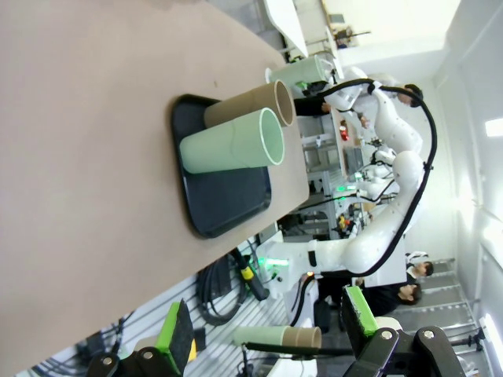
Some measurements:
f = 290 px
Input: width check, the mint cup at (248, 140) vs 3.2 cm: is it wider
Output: yes
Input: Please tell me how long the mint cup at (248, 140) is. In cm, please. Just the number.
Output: 16.8
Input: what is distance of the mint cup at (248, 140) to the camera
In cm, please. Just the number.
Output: 39.2
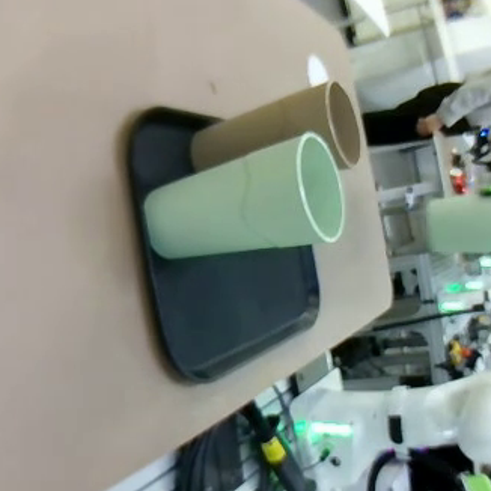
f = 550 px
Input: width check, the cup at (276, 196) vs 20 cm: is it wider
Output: no
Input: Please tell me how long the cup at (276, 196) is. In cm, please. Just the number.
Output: 16.8
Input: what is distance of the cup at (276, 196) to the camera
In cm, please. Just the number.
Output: 39.2
